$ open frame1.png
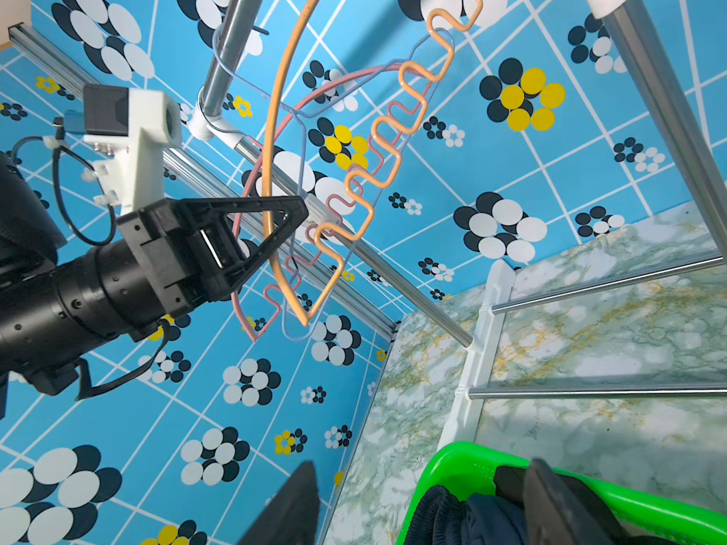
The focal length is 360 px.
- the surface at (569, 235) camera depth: 61.3cm
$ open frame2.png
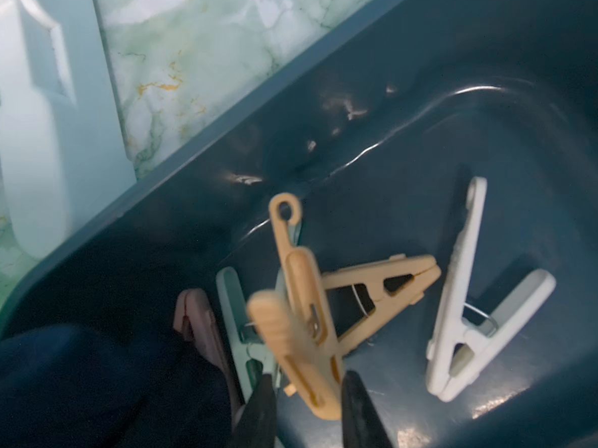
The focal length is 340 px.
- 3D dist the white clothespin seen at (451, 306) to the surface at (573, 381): 5.1cm
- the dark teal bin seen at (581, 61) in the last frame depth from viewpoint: 11.1cm
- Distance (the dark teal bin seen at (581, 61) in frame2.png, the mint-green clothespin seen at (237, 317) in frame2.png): 15.3cm
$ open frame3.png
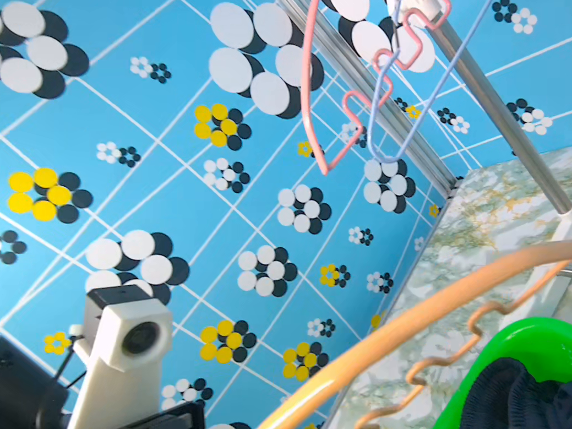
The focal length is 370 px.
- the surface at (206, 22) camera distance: 75.0cm
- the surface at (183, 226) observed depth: 71.4cm
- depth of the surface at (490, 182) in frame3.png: 73.0cm
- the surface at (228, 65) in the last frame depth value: 75.9cm
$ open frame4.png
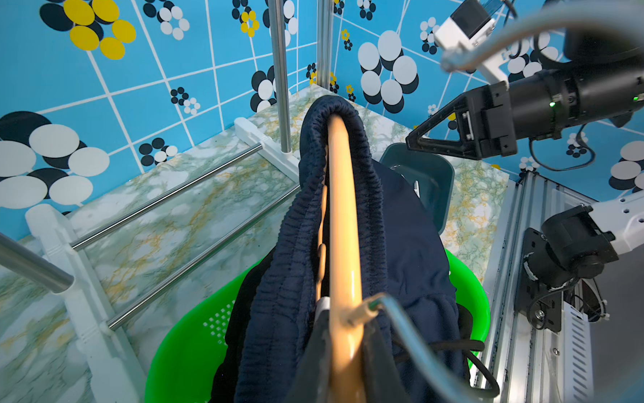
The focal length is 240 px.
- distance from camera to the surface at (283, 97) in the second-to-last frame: 79.2cm
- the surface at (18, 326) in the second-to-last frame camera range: 63.3cm
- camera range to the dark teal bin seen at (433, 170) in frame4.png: 57.7cm
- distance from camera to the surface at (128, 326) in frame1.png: 27.3cm
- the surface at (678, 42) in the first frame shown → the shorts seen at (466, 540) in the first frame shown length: 56.8cm
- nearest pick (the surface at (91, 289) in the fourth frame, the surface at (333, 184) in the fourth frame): the surface at (333, 184) in the fourth frame
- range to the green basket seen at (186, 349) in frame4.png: 30.5cm
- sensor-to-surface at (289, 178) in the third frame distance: 78.5cm
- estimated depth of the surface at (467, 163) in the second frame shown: 13.4cm
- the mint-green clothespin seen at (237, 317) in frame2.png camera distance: 14.5cm
